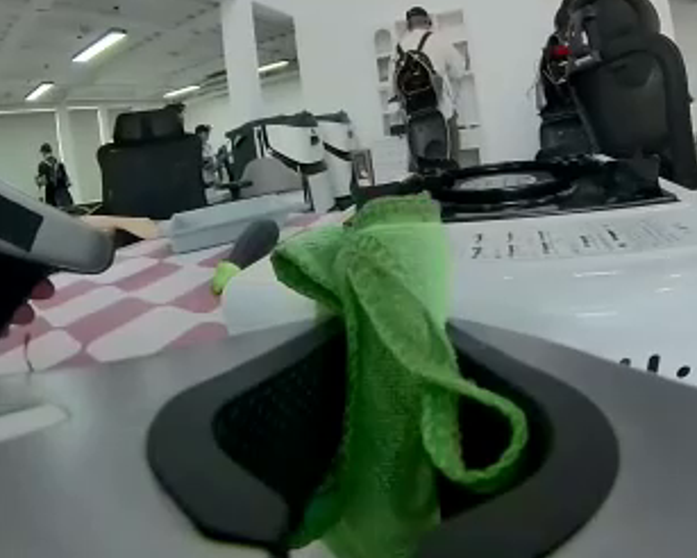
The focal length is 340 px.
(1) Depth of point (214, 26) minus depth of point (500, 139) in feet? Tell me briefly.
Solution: Looks like 2.2 feet.
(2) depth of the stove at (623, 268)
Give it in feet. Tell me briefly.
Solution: The stove at (623, 268) sits about 0.4 feet away.
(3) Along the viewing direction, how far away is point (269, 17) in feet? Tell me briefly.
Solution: That's 10.1 feet.
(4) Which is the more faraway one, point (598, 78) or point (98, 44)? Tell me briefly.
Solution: Point (98, 44).
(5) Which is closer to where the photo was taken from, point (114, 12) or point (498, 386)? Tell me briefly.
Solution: Point (498, 386) is the nearer one.
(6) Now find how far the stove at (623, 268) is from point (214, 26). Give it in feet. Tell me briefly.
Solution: Just about 16.2 feet.
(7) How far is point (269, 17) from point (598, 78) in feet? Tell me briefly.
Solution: Somewhere around 12.5 feet.
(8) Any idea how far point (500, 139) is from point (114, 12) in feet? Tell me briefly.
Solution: Looks like 14.4 feet.
